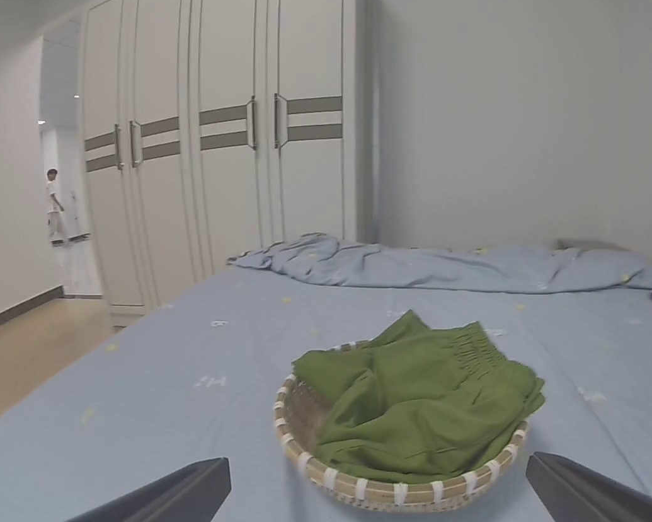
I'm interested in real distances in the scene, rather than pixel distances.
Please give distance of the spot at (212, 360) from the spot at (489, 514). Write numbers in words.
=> Five hundred two millimetres.
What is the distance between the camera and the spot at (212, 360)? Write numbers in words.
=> Five hundred seventy millimetres.
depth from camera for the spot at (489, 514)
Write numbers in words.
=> Two hundred twenty-seven millimetres.
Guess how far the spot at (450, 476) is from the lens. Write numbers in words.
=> Two hundred forty-six millimetres.
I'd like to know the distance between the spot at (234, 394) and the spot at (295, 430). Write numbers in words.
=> One hundred ninety-nine millimetres.
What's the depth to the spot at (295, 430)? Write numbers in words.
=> Three hundred one millimetres.
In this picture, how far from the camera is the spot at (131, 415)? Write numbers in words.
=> Four hundred eighteen millimetres.
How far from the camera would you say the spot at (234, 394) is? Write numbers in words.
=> Four hundred sixty-four millimetres.
